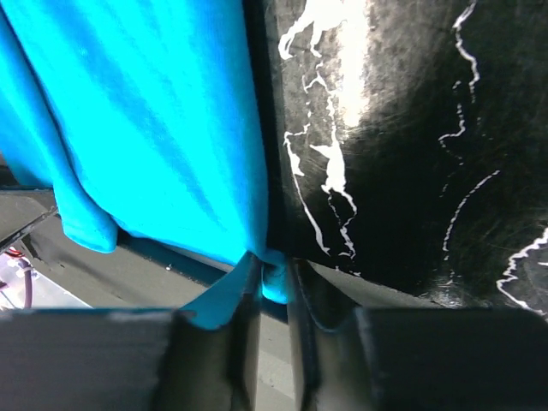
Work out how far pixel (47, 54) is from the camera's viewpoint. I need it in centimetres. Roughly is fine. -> Maybe 13 centimetres.
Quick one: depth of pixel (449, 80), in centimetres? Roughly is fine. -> I'd say 7 centimetres.
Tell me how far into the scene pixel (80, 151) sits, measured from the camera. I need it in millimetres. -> The depth is 161 millimetres.
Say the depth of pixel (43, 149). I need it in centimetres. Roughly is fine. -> The depth is 17 centimetres.
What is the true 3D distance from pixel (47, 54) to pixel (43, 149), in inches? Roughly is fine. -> Around 2 inches, point to point.
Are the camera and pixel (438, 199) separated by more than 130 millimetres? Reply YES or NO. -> NO
